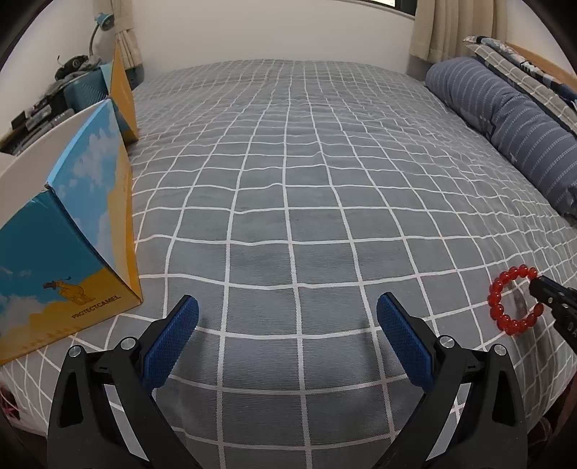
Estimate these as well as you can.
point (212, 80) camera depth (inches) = 27
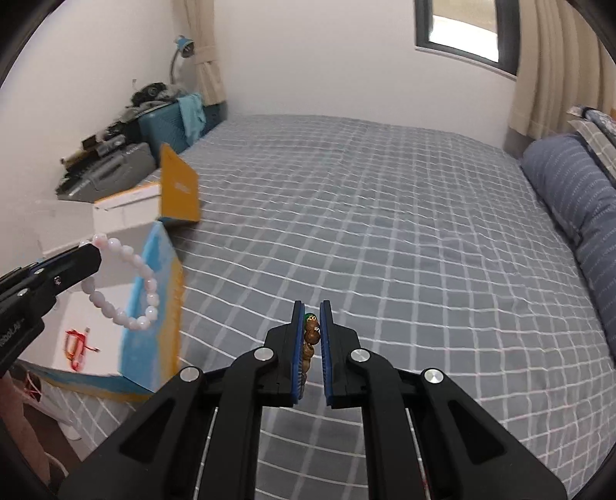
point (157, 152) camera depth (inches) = 32
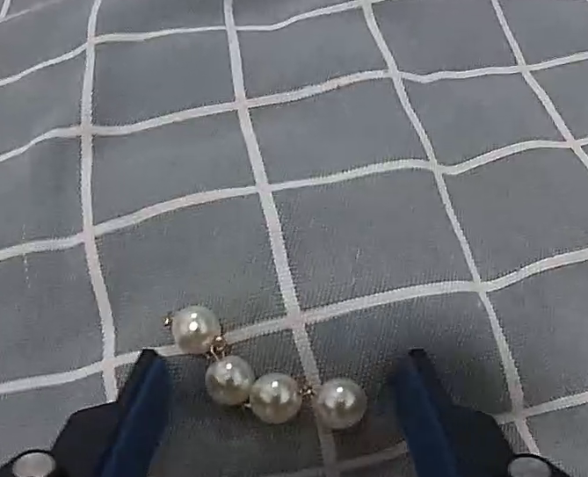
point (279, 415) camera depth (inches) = 5
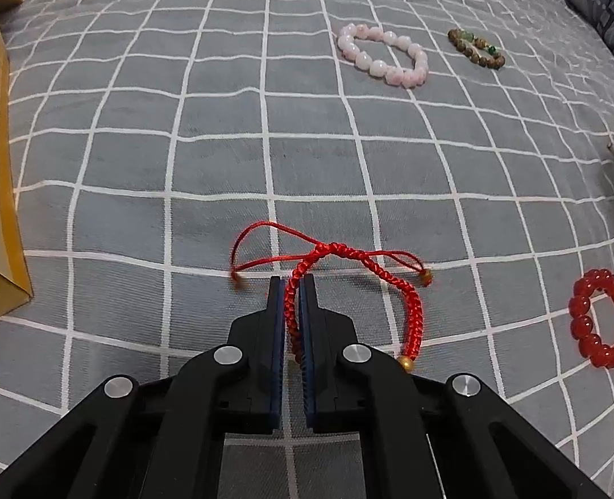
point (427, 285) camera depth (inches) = 6
